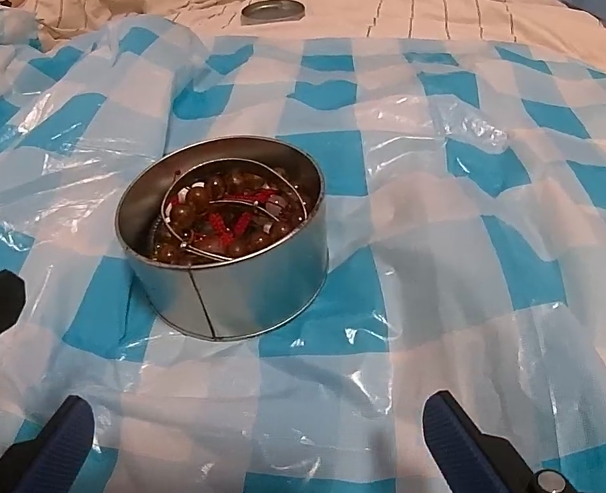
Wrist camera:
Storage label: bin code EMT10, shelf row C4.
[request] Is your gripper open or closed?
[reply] My gripper is open.
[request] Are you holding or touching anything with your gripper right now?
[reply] No, nothing is between my gripper's fingers.
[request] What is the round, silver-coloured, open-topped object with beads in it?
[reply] A metal tin
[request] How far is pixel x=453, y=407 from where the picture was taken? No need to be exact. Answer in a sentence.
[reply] From the viewpoint of this photo, pixel x=453, y=407 is 10 cm away.
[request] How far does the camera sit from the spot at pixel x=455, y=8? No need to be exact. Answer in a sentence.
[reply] The distance from the camera to the spot at pixel x=455, y=8 is 55 cm.
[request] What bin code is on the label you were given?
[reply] EMT10
